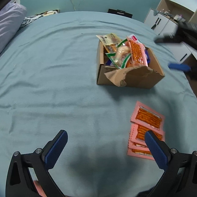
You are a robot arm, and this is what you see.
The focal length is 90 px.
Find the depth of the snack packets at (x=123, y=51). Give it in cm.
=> Roughly 21.4 centimeters
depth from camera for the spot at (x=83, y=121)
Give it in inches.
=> Roughly 8.1 inches
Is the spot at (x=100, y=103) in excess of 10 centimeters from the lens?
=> Yep
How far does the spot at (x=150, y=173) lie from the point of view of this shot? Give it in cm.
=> Roughly 16.2 centimeters
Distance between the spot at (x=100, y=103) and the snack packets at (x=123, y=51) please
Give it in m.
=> Roughly 0.146 meters
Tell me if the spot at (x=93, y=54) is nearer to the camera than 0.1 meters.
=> Nope
